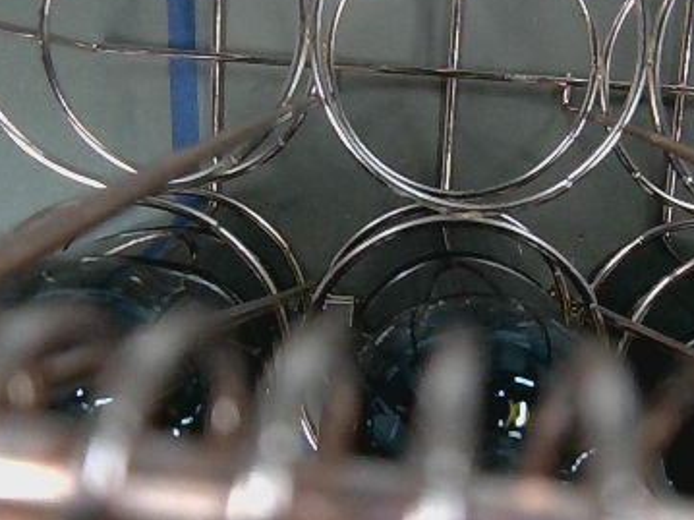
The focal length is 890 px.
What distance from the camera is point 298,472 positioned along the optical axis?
0.334ft

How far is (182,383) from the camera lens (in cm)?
19.9

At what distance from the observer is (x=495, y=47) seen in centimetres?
33.6

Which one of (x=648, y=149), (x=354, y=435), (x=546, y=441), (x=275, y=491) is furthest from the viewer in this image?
(x=648, y=149)

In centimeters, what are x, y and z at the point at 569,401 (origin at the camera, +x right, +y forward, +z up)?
(4.6, 18.1, -2.9)

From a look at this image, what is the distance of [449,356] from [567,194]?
6.67 inches

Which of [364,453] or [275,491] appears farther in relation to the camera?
[364,453]

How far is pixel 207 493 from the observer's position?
0.389 feet

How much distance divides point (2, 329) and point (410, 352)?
81mm

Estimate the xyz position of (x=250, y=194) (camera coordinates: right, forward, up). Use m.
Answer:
(-0.036, 0.349, 0.025)

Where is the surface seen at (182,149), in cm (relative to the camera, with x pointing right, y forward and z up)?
(-6.1, 34.8, 4.1)

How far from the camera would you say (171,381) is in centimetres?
19.8

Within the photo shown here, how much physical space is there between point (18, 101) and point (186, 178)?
0.07 m

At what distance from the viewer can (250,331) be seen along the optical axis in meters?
0.24

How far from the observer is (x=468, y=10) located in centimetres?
33.5

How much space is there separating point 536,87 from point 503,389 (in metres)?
0.18

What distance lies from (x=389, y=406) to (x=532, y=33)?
0.19 metres

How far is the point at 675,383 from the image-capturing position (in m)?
0.21

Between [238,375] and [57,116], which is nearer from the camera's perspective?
[238,375]

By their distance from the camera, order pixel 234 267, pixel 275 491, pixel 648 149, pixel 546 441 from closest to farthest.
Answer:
pixel 275 491, pixel 546 441, pixel 234 267, pixel 648 149

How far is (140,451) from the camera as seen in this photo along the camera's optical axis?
0.400 feet

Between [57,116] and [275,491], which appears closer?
[275,491]

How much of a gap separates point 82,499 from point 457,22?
265mm
